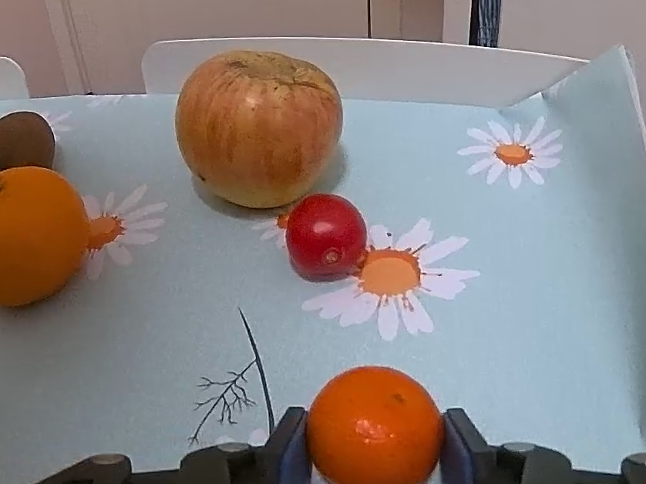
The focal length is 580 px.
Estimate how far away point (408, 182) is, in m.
0.257
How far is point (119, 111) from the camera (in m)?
0.316
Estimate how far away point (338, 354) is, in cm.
19.1
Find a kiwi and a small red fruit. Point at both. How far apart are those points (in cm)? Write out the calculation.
Kiwi: at (18, 140), depth ≈ 24.6 cm
Small red fruit: at (327, 234), depth ≈ 20.3 cm
Difference in the image plane ≈ 17.3 cm
Depth difference = 24.6 - 20.3 = 4.3 cm
Straight-line distance = √(difference in the image plane² + depth difference²) = √(17.3² + 4.3²) = 17.8 cm
